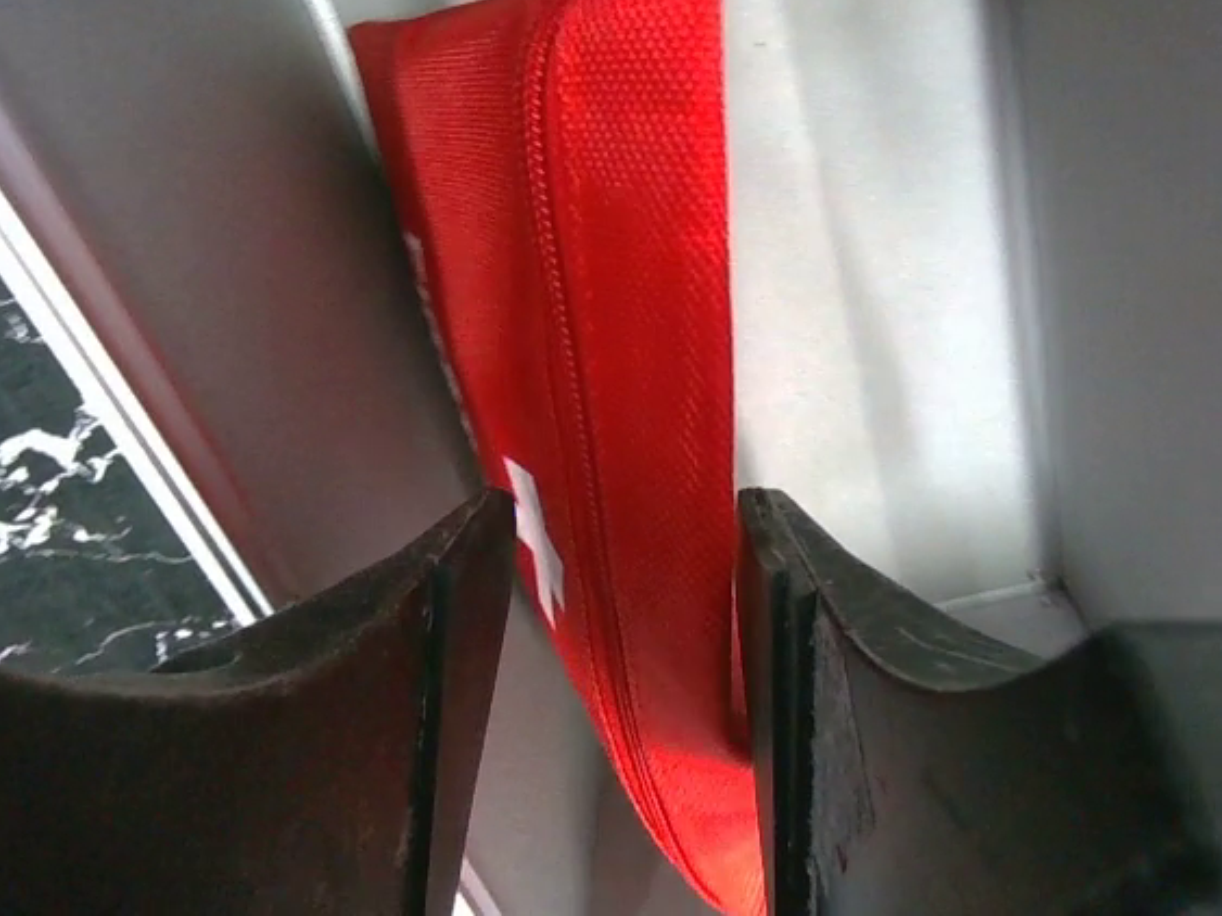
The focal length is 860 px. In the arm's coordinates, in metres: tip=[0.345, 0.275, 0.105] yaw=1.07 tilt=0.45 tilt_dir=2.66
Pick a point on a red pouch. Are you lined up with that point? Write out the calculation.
Red pouch: pixel (545, 111)
Where the gripper would land: (623, 499)
Gap right in the picture ≈ -0.009 m
Gap up in the picture ≈ 0.066 m
Picture right, in the arm's axes = (cos(yaw), sin(yaw)) = (cos(1.07), sin(1.07)) = (0.480, 0.877)
Picture up, in the arm's axes = (-sin(yaw), cos(yaw)) = (-0.877, 0.480)
Move = gap right × picture right + gap up × picture up = -0.009 × (0.480, 0.877) + 0.066 × (-0.877, 0.480) = (-0.062, 0.024) m
Target = tip + move = (0.345, 0.275) + (-0.062, 0.024) = (0.283, 0.299) m
Length of the move = √((-0.062)² + 0.024²) = 0.066 m
Lined up (within 0.02 m)? 0.066 ≥ 0.02, so no
